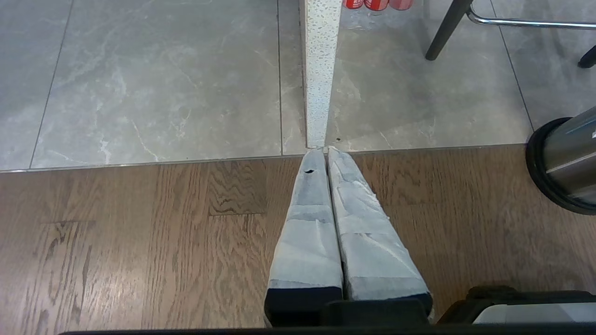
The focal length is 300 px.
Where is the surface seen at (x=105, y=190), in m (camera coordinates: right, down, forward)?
(-0.449, 0.045, 0.699)

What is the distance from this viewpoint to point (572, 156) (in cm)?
61.3

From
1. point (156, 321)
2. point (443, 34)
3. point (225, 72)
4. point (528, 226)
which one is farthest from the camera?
point (225, 72)

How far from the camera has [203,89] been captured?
0.794m

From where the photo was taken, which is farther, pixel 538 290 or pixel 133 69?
pixel 133 69

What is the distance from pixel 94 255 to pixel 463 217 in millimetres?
817

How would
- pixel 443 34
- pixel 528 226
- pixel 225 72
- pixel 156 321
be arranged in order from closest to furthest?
pixel 156 321, pixel 528 226, pixel 443 34, pixel 225 72

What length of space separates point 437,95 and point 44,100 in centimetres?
102.3

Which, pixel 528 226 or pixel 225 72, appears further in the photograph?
pixel 225 72

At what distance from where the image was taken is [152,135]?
2.450 ft

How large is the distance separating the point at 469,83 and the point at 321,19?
59.4 cm

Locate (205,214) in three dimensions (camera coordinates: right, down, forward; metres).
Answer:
(-0.208, 0.096, 0.677)

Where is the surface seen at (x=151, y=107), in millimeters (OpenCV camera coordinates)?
(-379, -165, 774)

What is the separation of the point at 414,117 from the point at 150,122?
2.172ft

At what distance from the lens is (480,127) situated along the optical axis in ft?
2.415

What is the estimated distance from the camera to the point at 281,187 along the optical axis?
697 millimetres

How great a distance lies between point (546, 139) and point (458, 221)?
0.285m

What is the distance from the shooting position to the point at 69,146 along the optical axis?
2.427 feet

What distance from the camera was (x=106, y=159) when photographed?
725 mm

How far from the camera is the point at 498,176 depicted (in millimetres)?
697

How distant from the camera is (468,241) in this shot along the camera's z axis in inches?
25.69

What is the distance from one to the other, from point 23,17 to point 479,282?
1.406 metres
